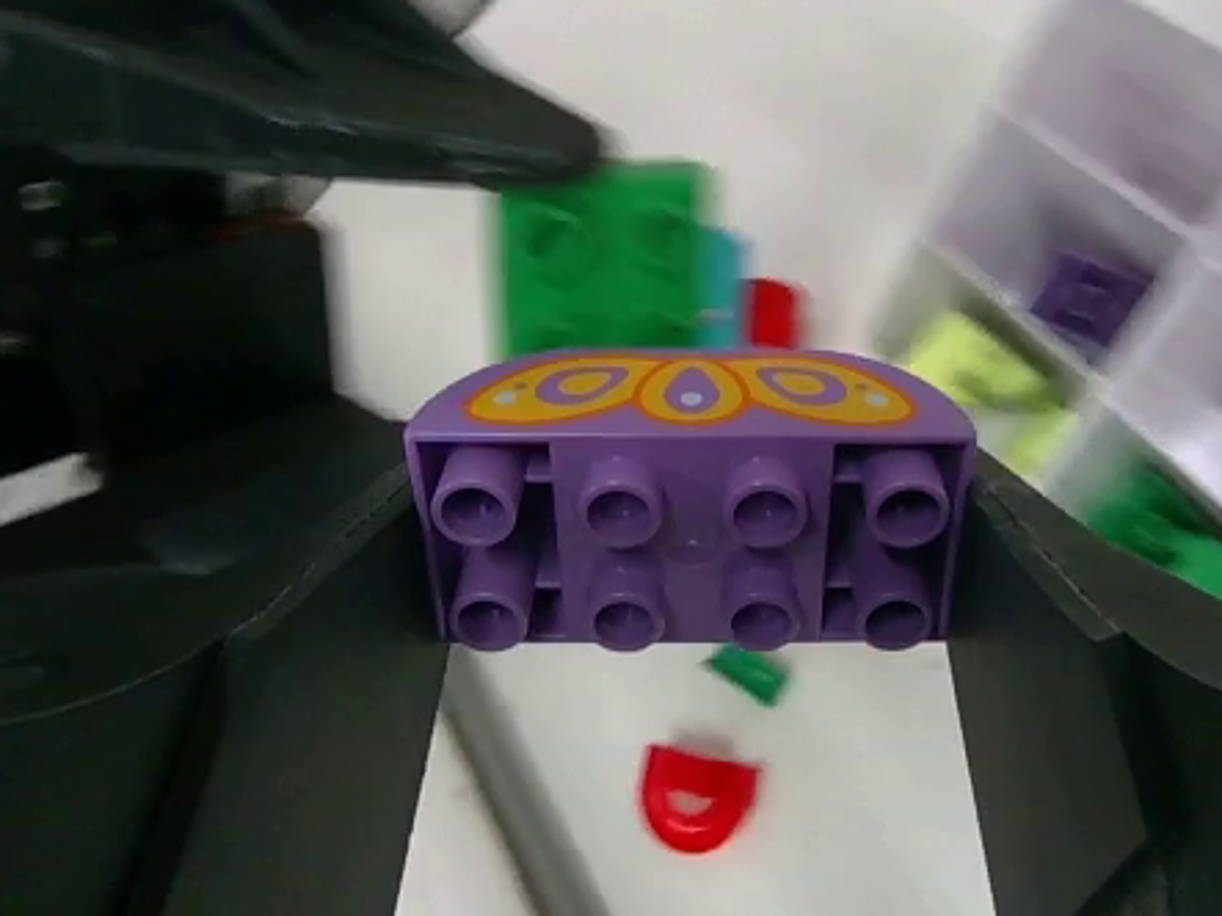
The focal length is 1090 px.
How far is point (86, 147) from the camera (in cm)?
15.0
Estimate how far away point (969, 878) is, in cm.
40.3
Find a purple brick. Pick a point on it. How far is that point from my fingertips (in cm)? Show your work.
Where the fingertips would meet: pixel (700, 469), depth ≈ 14.9 cm
Purple brick: pixel (627, 500), depth ≈ 12.0 cm
Ahead = object depth − fingertip depth = 12.0 − 14.9 = -2.9 cm
Right of the fingertips ≈ -0.7 cm
Down from the fingertips ≈ 0.0 cm
Total distance = √(ahead² + right² + down²) = √((-2.9)² + (-0.7)² + 0.0²) = 3.0 cm
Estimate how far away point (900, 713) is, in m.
0.439
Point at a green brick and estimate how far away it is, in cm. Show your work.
Position in the image: (602, 252)
Edge pixels: (500, 261), (701, 255)
Apparent size = √((701 − 500)² + (261 − 255)²) = 201 px
True size ≈ 3.1 cm
Distance = focal length × true size / apparent size = 1090 × 3.1 / 201 = 16.8 cm
